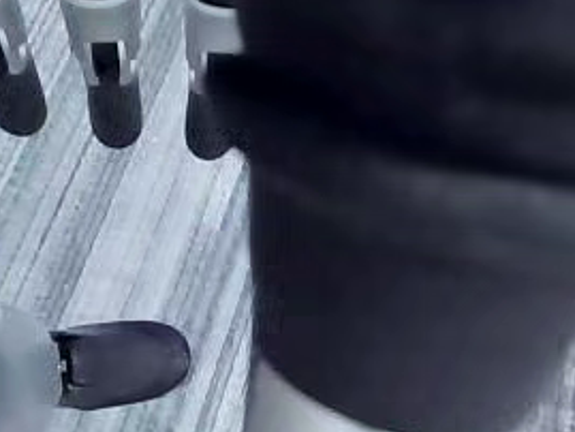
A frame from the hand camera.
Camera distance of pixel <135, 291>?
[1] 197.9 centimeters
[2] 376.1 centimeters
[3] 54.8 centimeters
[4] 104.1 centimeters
3
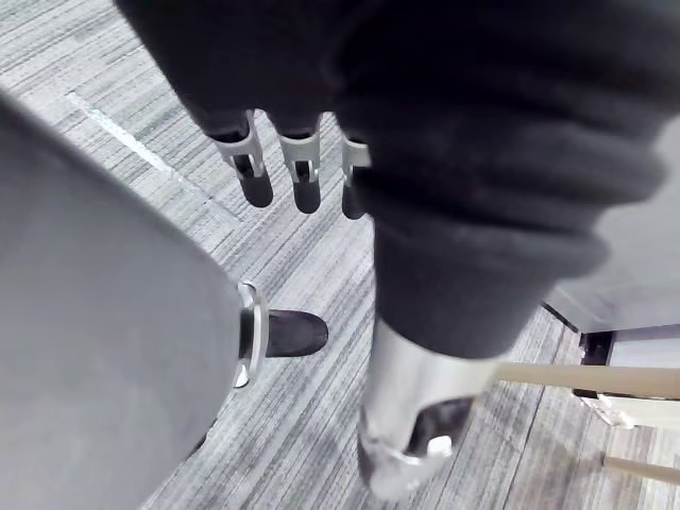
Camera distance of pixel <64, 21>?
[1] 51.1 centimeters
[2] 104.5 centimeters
1
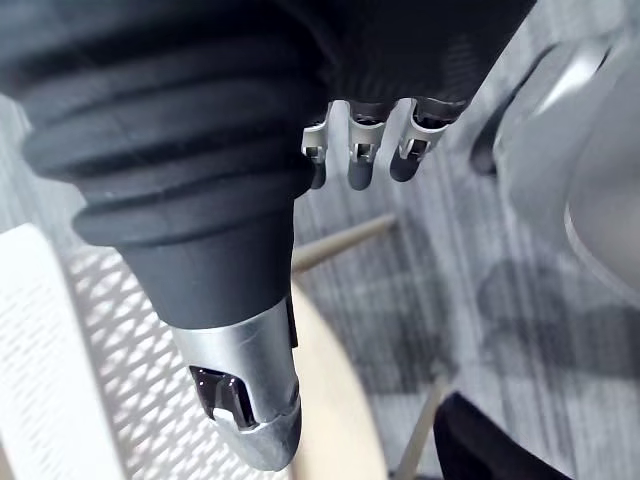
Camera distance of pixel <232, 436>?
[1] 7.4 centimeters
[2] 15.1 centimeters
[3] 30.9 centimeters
1
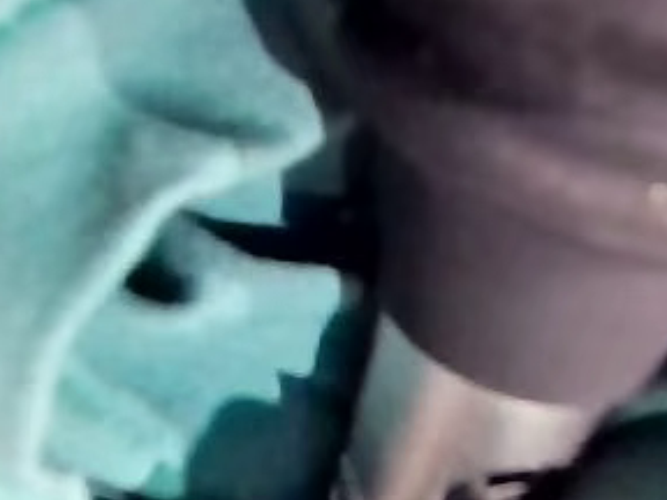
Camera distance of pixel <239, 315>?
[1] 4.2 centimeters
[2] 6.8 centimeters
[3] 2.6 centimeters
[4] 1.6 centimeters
2
